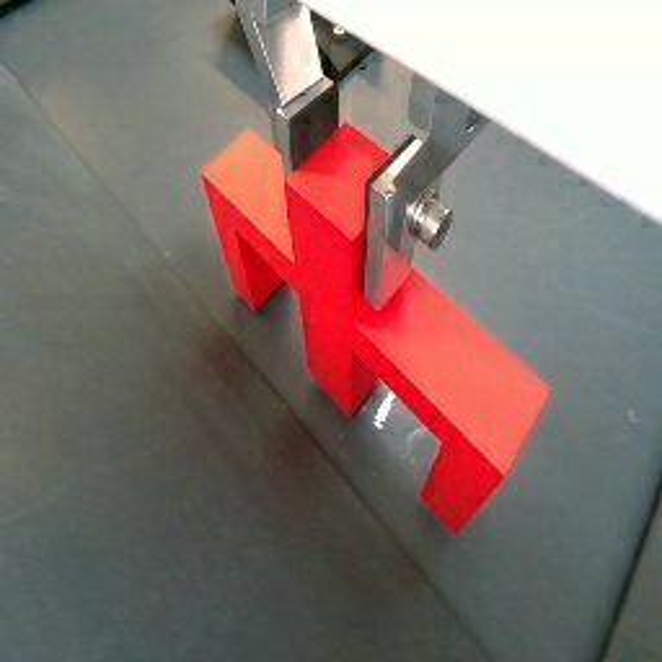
What's the depth to point 169,389, in metres? No need to be exact. Just the number.

0.17

What's the depth to point 337,29, in metres? No need to be exact. Just the number.

0.33

What's the depth to point 345,453, in metres? No need to be exact. Just the number.

0.21

What's the depth to point 78,513, in metres? No need to be exact. Just the number.

0.12

